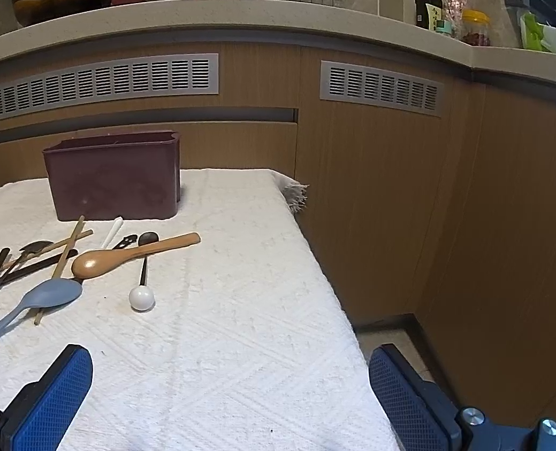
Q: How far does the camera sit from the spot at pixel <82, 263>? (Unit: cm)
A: 28.4 centimetres.
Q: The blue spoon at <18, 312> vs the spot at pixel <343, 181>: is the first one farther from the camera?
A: No.
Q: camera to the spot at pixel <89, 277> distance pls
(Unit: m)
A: 0.285 metres.
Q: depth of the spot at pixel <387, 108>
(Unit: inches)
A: 25.1 inches.
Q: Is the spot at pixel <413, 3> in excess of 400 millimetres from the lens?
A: Yes.
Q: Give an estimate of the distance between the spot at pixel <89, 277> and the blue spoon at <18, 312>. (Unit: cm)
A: 8.5 centimetres.
